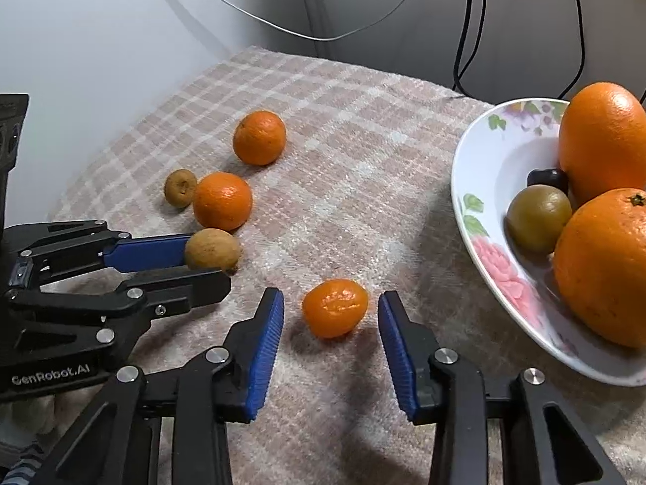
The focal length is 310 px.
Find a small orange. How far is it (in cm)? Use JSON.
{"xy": [335, 308], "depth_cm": 11.8}
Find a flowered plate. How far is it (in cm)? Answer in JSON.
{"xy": [484, 225], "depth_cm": 11.9}
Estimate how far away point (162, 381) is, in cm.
6.5
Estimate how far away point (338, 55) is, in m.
0.464
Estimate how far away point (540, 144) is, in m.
0.151
